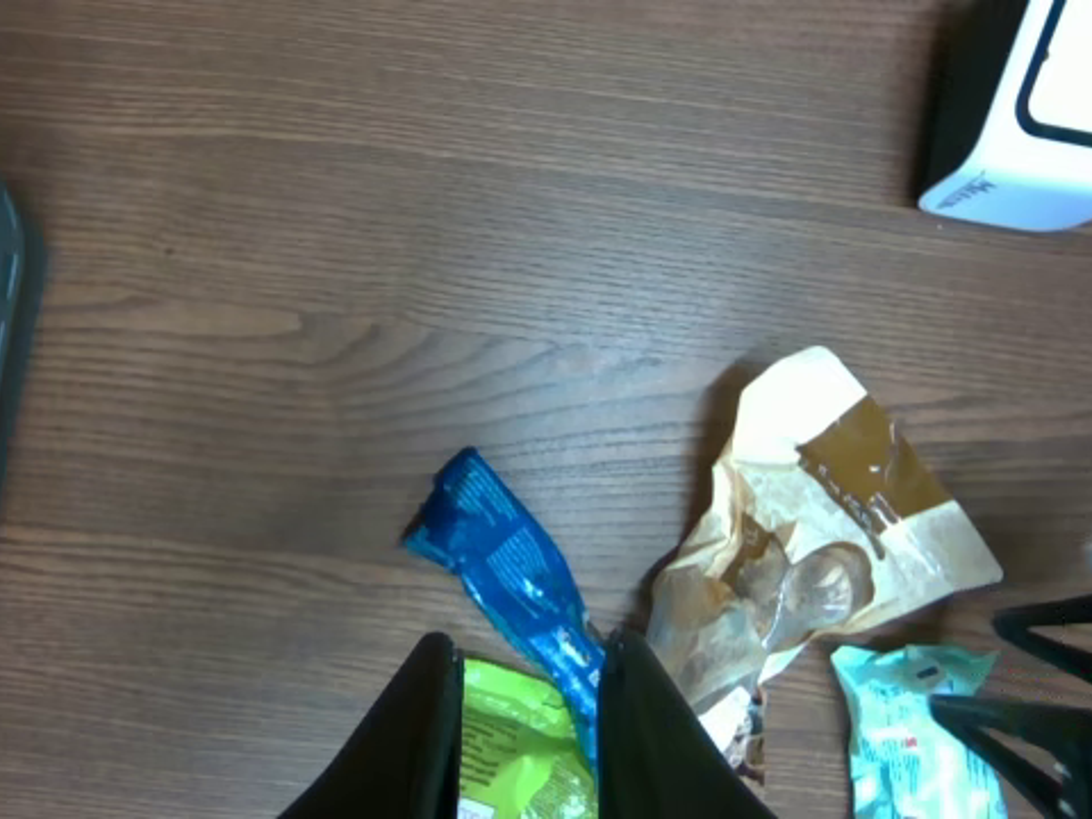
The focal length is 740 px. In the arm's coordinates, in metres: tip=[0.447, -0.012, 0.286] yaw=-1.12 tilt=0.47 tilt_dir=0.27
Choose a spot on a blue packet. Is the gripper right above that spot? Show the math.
Blue packet: pixel (478, 535)
Going straight down, the gripper lands at: (465, 482)
Gap right in the image ≈ 0.007 m
Gap up in the image ≈ -0.025 m
Image right, in the arm's axes = (cos(yaw), sin(yaw)) = (cos(-1.12), sin(-1.12)) = (0.436, -0.900)
Image up, in the arm's axes = (-sin(yaw), cos(yaw)) = (0.900, 0.436)
Move = gap right * image right + gap up * image up = 0.007 * (0.436, -0.900) + (-0.025) * (0.900, 0.436) = (-0.019, -0.017) m
Goal = tip + move = (0.447, -0.012) + (-0.019, -0.017) = (0.428, -0.029) m
Distance to move = sqrt((-0.019)^2 + (-0.017)^2) = 0.025 m
Lined up (within 0.02 m)? 0.025 >= 0.02, so no
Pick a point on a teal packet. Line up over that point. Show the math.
Teal packet: pixel (917, 776)
Going straight down, the gripper lands at: (465, 482)
Gap right in the image ≈ 0.238 m
Gap up in the image ≈ -0.154 m
Image right, in the arm's axes = (cos(yaw), sin(yaw)) = (cos(-1.12), sin(-1.12)) = (0.436, -0.900)
Image up, in the arm's axes = (-sin(yaw), cos(yaw)) = (0.900, 0.436)
Move = gap right * image right + gap up * image up = 0.238 * (0.436, -0.900) + (-0.154) * (0.900, 0.436) = (-0.035, -0.281) m
Goal = tip + move = (0.447, -0.012) + (-0.035, -0.281) = (0.412, -0.293) m
Distance to move = sqrt((-0.035)^2 + (-0.281)^2) = 0.283 m
Already lined up (within 0.02 m)? 0.283 >= 0.02, so no
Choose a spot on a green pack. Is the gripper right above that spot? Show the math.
Green pack: pixel (524, 770)
Going straight down, the gripper lands at: (465, 482)
Gap right in the image ≈ 0.029 m
Gap up in the image ≈ -0.136 m
Image right, in the arm's axes = (cos(yaw), sin(yaw)) = (cos(-1.12), sin(-1.12)) = (0.436, -0.900)
Image up, in the arm's axes = (-sin(yaw), cos(yaw)) = (0.900, 0.436)
Move = gap right * image right + gap up * image up = 0.029 * (0.436, -0.900) + (-0.136) * (0.900, 0.436) = (-0.110, -0.085) m
Goal = tip + move = (0.447, -0.012) + (-0.110, -0.085) = (0.337, -0.097) m
Distance to move = sqrt((-0.110)^2 + (-0.085)^2) = 0.139 m
Lined up (within 0.02 m)? 0.139 >= 0.02, so no
